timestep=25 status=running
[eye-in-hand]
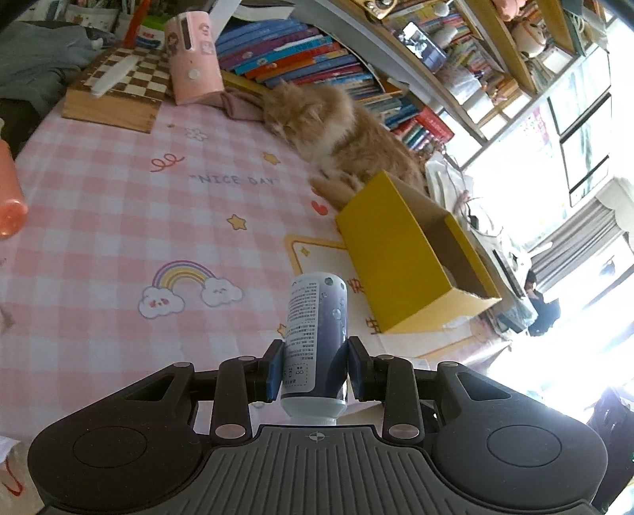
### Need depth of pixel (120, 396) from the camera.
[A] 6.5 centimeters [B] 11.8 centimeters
A

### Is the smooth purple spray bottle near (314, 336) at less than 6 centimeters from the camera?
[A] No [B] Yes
A

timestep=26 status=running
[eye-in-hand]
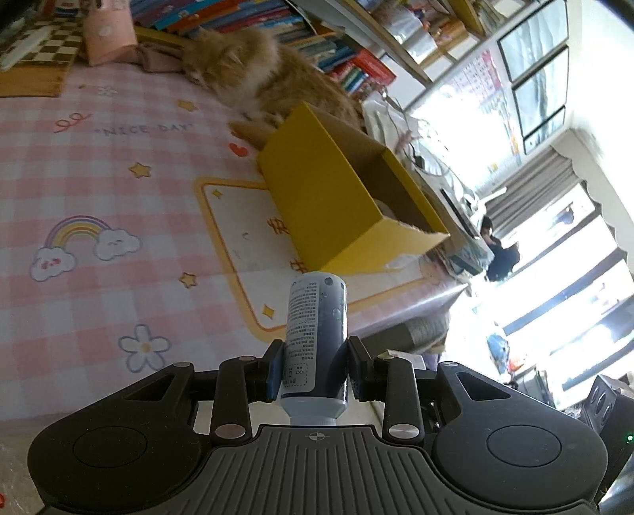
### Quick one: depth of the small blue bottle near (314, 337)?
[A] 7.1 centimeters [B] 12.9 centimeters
B

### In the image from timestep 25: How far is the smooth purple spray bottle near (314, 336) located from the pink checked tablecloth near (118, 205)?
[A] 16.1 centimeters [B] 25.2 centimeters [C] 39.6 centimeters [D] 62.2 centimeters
B

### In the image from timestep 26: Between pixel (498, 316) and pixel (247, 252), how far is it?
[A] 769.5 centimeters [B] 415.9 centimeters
B

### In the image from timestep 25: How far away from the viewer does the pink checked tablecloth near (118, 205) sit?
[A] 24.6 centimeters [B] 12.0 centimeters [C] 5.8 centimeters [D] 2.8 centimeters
A

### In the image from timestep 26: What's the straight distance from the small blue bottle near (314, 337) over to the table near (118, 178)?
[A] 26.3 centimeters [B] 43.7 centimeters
A

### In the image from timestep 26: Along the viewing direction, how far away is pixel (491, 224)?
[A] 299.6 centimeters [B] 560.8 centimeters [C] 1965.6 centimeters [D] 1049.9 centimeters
A

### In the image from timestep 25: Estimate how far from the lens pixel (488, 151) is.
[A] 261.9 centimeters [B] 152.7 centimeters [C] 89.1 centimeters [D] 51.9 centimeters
C

